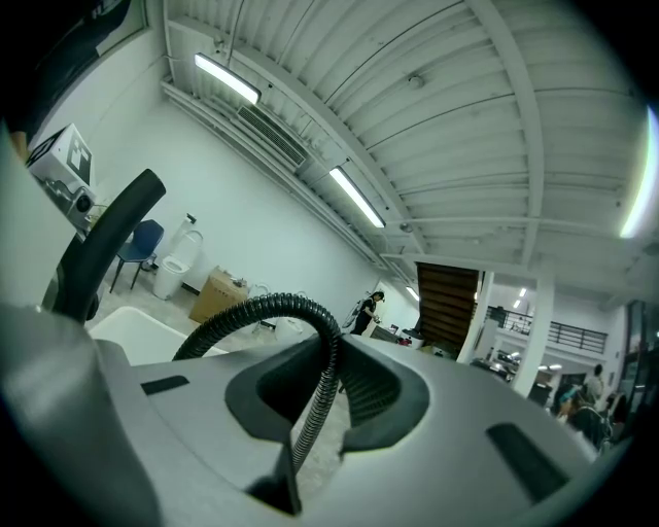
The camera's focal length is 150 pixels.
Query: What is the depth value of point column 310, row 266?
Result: It's 320.5 centimeters away.
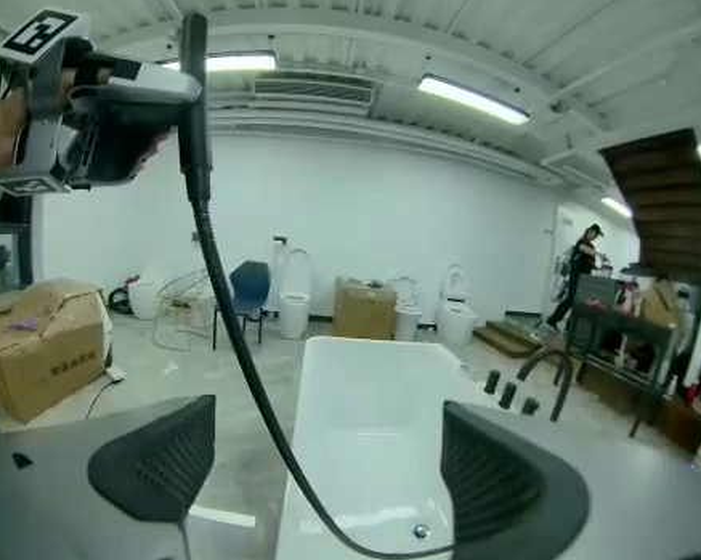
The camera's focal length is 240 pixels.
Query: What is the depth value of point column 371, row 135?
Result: It's 293.2 centimeters away.
